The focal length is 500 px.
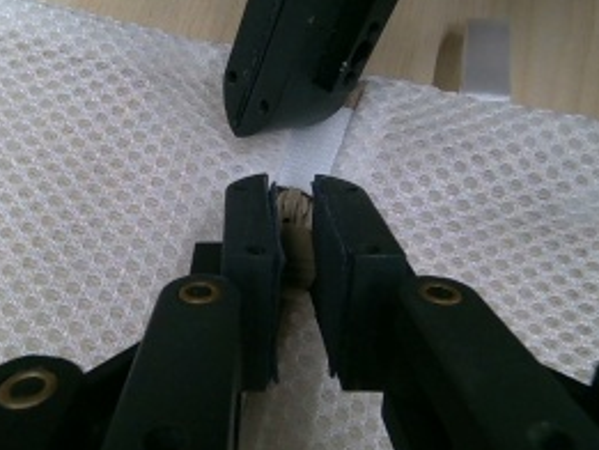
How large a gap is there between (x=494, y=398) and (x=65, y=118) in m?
0.108

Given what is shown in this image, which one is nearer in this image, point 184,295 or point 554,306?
point 184,295

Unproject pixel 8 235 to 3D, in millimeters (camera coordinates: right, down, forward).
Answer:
(-64, 2, 104)

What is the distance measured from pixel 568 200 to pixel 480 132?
0.025 meters

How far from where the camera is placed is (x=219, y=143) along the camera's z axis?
119 millimetres

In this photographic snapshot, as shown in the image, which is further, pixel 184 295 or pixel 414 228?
pixel 414 228

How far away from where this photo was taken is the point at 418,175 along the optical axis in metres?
0.122

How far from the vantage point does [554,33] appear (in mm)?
147

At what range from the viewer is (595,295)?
0.387ft

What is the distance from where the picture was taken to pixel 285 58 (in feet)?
0.316

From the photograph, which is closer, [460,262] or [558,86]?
[460,262]

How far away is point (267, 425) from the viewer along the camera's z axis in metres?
0.100

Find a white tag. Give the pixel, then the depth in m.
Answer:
(485, 51), 0.139 m

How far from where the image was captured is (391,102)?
0.124m

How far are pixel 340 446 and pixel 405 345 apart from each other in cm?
4.9

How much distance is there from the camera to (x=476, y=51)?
0.139 meters

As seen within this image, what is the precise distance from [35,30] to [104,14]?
1.8cm

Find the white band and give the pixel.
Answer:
(306, 152)

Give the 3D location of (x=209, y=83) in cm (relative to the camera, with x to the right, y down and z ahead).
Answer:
(-2.3, -3.6, 12.4)
